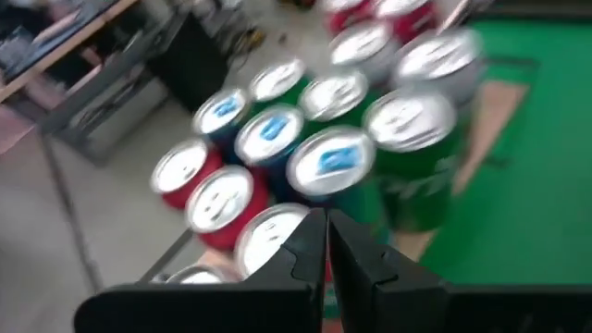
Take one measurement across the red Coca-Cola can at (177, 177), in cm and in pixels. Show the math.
Physical span: about 5.5 cm
Edge pixels: (162, 195), (206, 145)
Span in pixels = sqrt((206 - 162)^2 + (195 - 145)^2) = 67 px
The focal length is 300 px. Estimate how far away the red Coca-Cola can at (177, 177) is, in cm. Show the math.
Distance = focal length * physical span / span in pixels = 300 * 5.5 / 67 = 24.6 cm
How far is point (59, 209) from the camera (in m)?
2.37
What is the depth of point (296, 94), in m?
0.26
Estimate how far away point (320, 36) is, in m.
2.42
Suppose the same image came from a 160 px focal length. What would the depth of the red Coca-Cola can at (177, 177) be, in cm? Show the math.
Distance = focal length * physical span / span in pixels = 160 * 5.5 / 67 = 13.1 cm
